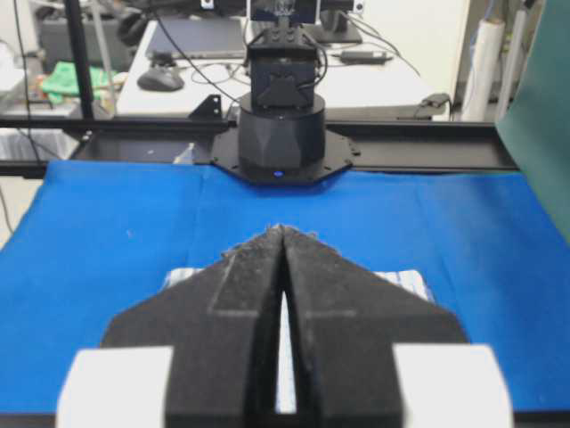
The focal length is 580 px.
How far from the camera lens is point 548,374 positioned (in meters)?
0.510

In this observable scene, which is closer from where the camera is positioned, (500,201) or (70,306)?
(70,306)

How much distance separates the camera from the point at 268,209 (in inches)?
28.95

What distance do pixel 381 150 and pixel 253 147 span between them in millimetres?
222

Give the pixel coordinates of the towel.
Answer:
(182, 277)

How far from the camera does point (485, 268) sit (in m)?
0.644

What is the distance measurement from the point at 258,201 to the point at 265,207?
0.018 meters

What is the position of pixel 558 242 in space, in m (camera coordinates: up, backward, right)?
(-0.024, -0.697, 0.334)

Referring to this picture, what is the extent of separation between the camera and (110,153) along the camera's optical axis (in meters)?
0.867

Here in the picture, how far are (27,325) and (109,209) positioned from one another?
21.6 centimetres

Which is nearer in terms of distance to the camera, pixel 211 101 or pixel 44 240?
pixel 44 240

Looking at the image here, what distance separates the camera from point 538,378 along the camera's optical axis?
0.505 m

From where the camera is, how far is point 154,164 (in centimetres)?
82.9

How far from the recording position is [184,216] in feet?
2.342

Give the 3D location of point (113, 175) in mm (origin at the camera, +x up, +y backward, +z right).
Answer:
(65, -798, -231)

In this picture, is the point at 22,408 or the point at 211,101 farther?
the point at 211,101

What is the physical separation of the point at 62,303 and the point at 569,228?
588mm

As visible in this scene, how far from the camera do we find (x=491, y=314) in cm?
57.7
